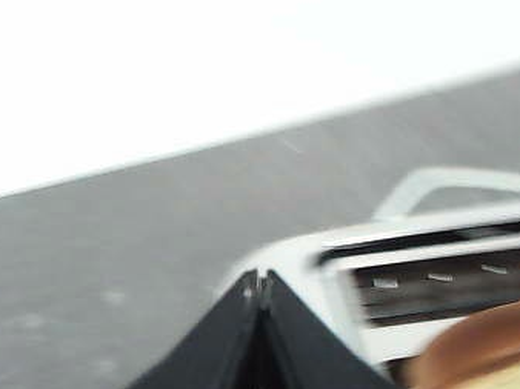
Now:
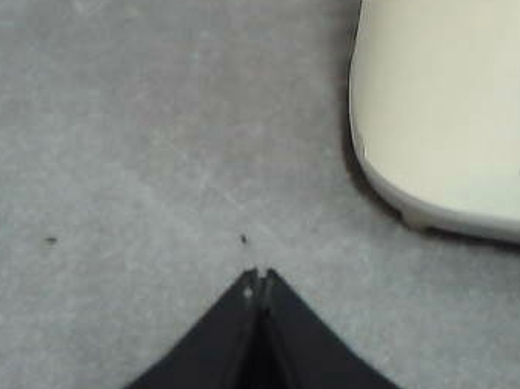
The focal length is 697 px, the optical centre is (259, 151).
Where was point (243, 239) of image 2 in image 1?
out of view
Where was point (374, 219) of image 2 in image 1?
out of view
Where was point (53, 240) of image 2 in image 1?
out of view
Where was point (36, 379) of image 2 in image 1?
out of view
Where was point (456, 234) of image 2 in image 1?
out of view
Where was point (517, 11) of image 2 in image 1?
out of view
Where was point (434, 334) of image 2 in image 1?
out of view
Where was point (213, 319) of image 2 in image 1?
on the gripper
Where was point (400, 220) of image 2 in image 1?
out of view
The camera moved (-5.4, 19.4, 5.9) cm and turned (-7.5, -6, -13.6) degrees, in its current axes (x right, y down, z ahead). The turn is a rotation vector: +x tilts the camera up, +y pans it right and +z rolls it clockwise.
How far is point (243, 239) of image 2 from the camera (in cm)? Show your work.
In image 1: out of view, so can't triangulate
Depth ≈ 26.6 cm
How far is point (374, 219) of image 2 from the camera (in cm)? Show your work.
In image 1: out of view, so can't triangulate
Depth ≈ 27.7 cm
